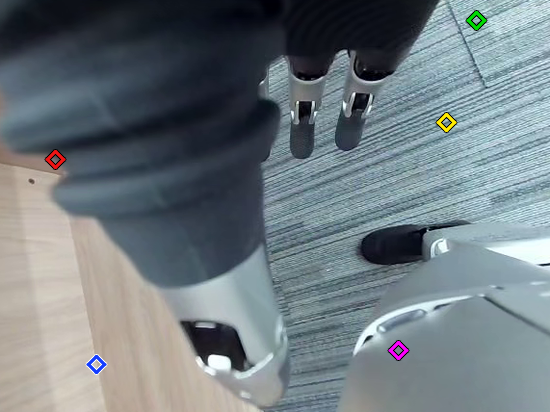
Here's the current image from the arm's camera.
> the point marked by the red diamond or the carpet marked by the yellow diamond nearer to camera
the point marked by the red diamond
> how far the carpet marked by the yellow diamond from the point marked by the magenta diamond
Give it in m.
0.55 m
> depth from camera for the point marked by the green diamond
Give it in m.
0.55 m
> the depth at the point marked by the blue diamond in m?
0.66 m
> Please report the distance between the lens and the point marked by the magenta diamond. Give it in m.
0.11 m
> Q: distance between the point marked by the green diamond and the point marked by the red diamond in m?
0.71 m
